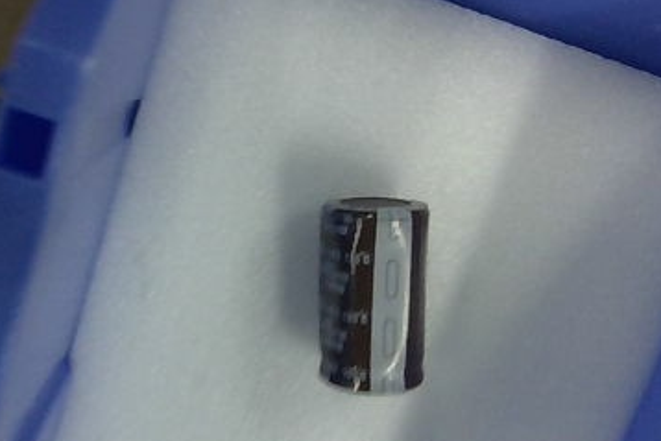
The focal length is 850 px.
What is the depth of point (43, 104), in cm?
15.2
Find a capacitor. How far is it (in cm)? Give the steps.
Position in the image: (372, 237)
Edge pixels: (373, 198), (373, 392)
Size in the image = 392 - 198 = 194 px
Real size ~ 5.9 cm
Depth = focal length * real size / size in the image = 850 * 5.9 / 194 = 25.9 cm
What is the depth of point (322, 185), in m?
0.273
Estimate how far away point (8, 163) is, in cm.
15.4
